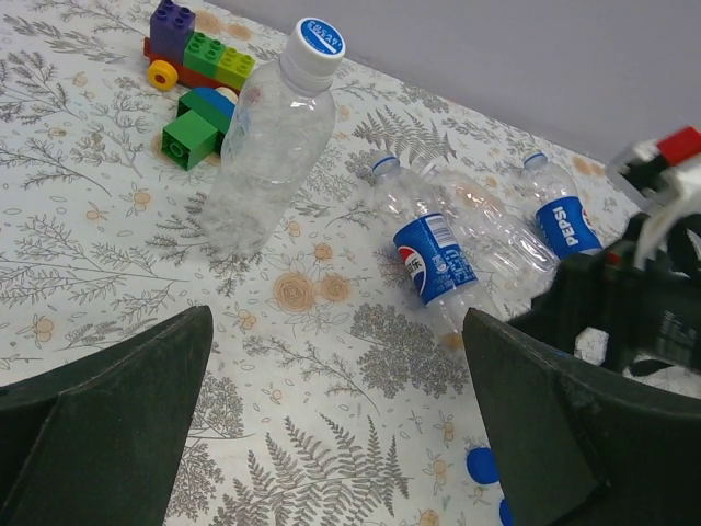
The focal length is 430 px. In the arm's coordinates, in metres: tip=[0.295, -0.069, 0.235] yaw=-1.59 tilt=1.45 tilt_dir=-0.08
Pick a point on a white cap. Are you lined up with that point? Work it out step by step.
White cap: at (314, 49)
Where the gripper would land, going straight down: (221, 431)
Gap right in the picture: about -0.016 m (measured parallel to the ground, though from here the point appears right of the landing spot)
Gap up in the picture: about 0.149 m
Picture right, in the arm's axes = (cos(yaw), sin(yaw)) = (cos(-1.59), sin(-1.59)) = (-0.019, -1.000)
Picture up, in the arm's axes = (-sin(yaw), cos(yaw)) = (1.000, -0.019)
Move = gap right * picture right + gap up * picture up = -0.016 * (-0.019, -1.000) + 0.149 * (1.000, -0.019) = (0.149, 0.013) m
New position = tip + move = (0.295, -0.069) + (0.149, 0.013) = (0.444, -0.056) m
Distance to move = sqrt(0.149^2 + 0.013^2) = 0.150 m
Lined up (within 0.02 m)? 0.150 >= 0.02, so no
